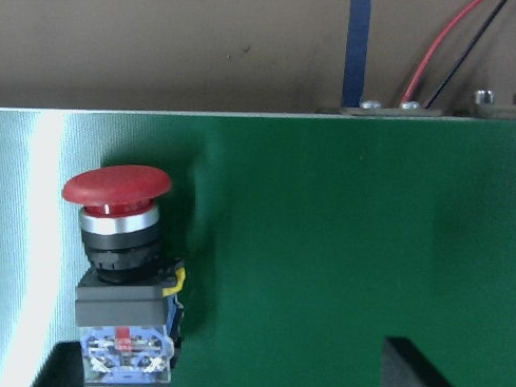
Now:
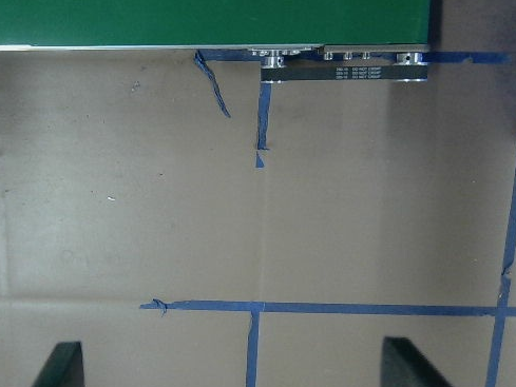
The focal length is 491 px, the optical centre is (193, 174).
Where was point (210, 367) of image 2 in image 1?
out of view
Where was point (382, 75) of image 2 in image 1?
out of view
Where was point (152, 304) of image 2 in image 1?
out of view
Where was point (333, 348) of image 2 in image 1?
out of view
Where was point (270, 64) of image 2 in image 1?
out of view
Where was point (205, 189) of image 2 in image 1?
out of view
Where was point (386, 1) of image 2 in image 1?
out of view
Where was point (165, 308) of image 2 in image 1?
out of view
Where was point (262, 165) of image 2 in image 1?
out of view
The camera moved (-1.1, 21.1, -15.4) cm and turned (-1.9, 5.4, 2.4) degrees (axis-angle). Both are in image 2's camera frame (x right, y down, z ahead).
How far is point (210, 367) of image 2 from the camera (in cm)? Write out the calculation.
In image 1: out of view, so can't triangulate
Depth ≈ 49.1 cm
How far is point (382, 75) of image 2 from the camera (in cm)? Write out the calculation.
In image 1: out of view, so can't triangulate
Depth ≈ 37.0 cm
